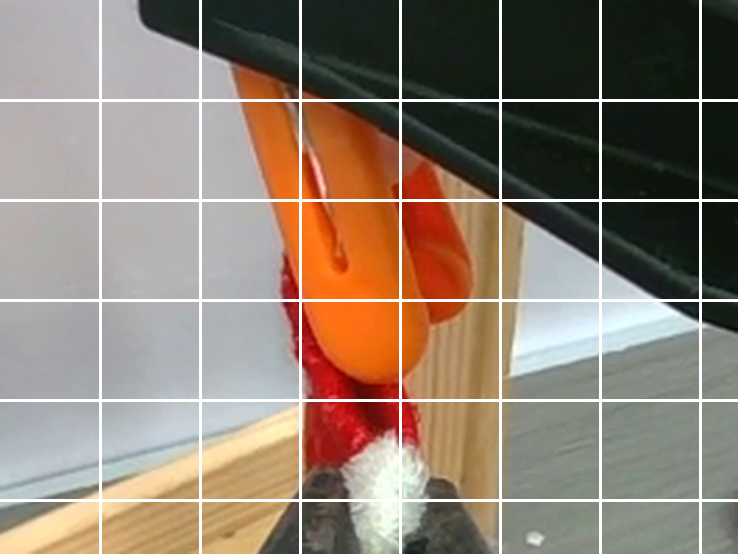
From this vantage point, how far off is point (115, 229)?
0.55 metres
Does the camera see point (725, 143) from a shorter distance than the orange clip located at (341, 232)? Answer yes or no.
Yes
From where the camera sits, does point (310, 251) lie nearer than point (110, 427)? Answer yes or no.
Yes
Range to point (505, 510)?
0.57 metres
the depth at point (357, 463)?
0.13 metres
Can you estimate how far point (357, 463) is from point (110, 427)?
0.49 metres
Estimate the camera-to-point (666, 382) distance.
0.65 metres
